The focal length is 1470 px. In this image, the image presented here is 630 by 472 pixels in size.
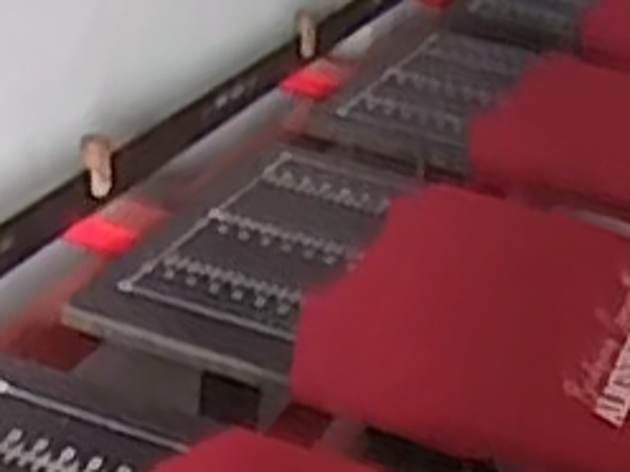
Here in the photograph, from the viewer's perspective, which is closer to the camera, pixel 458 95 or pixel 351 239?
pixel 351 239

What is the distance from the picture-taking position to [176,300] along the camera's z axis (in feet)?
3.941

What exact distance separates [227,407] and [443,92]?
2.454 feet

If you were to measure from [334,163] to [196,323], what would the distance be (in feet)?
1.259

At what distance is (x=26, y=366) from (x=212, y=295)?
177 millimetres

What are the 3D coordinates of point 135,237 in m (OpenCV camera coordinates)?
(-0.165, 0.001, 1.372)

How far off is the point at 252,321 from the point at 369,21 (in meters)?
0.862

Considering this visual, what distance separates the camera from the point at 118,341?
1163mm

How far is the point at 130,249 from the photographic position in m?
1.369

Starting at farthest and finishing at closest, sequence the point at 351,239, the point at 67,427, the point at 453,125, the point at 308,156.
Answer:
the point at 453,125
the point at 308,156
the point at 351,239
the point at 67,427

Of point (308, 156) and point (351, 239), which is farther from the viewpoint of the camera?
point (308, 156)

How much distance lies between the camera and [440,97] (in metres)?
1.780

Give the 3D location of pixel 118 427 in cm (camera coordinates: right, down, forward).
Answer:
(-13.6, 13.3, 104.1)

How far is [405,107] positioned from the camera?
173.1 cm

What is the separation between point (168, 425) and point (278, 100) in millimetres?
650

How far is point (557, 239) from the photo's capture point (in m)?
1.398

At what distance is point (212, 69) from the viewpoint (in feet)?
6.193

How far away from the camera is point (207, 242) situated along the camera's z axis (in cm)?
129.7

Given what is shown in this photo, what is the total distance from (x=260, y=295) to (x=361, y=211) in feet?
0.769

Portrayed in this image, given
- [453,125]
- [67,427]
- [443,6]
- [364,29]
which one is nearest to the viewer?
[67,427]

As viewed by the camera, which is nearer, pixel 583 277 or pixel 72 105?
pixel 583 277

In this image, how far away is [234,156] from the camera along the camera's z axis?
154.1cm

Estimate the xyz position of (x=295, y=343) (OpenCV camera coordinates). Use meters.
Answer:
(-0.015, 0.085, 1.169)
